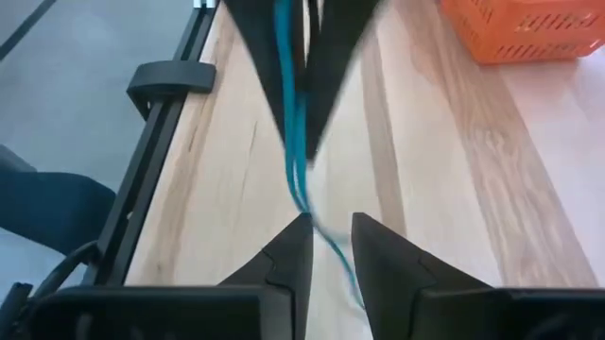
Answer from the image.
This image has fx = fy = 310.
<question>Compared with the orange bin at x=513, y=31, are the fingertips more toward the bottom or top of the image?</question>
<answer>bottom</answer>
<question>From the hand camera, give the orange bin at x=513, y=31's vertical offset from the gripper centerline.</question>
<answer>up 0.073 meters</answer>
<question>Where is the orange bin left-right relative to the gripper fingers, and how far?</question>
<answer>right 0.130 meters</answer>
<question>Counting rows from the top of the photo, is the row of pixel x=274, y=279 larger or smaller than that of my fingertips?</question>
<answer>larger</answer>
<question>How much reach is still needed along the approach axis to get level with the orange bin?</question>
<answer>0.130 meters</answer>
